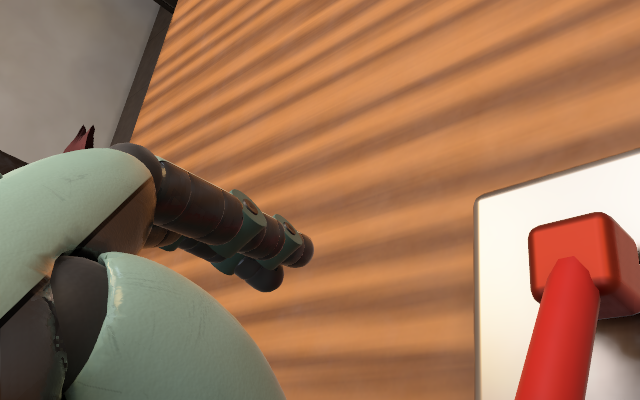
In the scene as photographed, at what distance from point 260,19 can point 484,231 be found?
569 millimetres

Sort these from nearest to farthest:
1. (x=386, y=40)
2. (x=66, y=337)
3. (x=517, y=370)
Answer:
(x=66, y=337), (x=517, y=370), (x=386, y=40)

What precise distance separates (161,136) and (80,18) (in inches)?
127.25

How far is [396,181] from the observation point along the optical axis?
0.450 m

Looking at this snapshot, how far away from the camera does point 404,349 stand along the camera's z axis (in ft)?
1.230

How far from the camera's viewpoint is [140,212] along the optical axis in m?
0.099

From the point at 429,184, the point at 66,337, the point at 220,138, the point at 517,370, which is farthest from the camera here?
the point at 220,138

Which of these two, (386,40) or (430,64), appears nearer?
(430,64)

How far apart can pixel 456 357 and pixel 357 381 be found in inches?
3.07

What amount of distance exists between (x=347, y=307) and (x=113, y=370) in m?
0.364

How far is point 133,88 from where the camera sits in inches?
146.40

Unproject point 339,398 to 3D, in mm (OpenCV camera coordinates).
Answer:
(13, 136, 396)

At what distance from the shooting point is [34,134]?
3.226m

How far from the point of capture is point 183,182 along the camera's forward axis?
0.127 m

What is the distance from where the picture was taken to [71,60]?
3511 mm

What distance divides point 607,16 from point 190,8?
80.2cm

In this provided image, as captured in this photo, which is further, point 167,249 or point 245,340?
point 167,249

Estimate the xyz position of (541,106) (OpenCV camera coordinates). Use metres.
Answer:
(0.146, -0.062, 0.381)

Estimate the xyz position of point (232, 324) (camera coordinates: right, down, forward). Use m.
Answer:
(-0.013, 0.018, 0.085)

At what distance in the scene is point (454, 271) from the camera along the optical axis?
37.4cm

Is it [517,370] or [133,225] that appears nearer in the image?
[133,225]

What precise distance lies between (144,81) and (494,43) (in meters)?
3.464

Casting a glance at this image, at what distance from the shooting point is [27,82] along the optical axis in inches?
128.97
